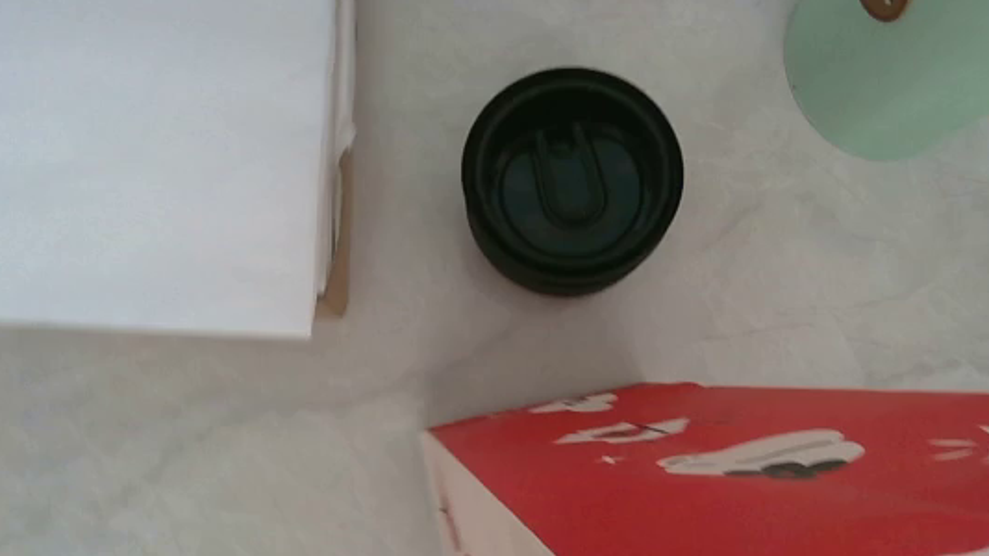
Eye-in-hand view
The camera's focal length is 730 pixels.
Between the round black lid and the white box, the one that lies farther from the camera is the round black lid.
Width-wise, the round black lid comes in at 89 mm.
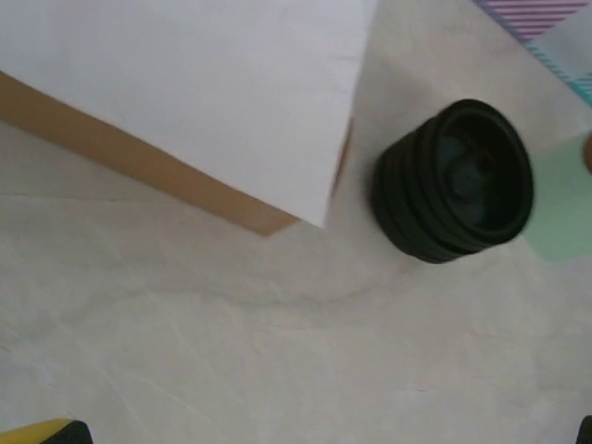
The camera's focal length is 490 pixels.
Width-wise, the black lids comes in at 104 mm.
